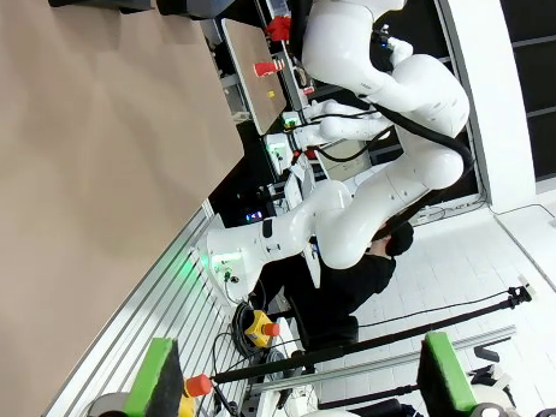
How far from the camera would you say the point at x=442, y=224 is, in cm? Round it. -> 393 centimetres
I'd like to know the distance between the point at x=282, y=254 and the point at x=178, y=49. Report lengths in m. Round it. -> 0.56 metres
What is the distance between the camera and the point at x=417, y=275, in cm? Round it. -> 343 centimetres
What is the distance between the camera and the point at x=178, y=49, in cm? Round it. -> 92 centimetres
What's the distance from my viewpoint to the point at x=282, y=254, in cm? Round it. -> 111 centimetres
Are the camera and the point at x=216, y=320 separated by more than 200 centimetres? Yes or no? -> No
